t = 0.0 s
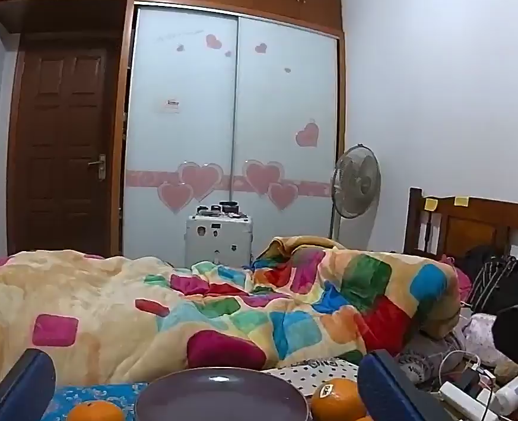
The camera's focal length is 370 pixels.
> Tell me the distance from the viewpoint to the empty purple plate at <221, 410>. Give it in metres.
0.38
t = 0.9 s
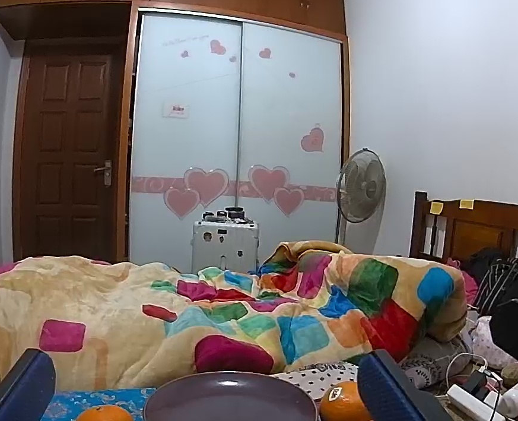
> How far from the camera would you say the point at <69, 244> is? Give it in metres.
2.54
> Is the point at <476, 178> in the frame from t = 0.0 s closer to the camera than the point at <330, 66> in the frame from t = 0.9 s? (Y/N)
Y
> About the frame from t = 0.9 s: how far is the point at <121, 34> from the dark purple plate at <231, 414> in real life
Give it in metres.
2.89
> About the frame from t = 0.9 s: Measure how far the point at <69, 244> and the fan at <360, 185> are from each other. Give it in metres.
2.14
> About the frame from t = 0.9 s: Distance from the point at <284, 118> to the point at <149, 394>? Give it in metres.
2.21
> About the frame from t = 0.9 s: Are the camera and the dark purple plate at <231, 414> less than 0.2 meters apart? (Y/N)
N
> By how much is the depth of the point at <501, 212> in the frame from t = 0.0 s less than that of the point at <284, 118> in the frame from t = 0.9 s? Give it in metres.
1.12
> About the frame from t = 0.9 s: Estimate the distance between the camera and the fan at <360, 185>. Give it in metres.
2.03
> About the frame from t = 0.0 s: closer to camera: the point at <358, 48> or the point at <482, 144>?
point at <482, 144>
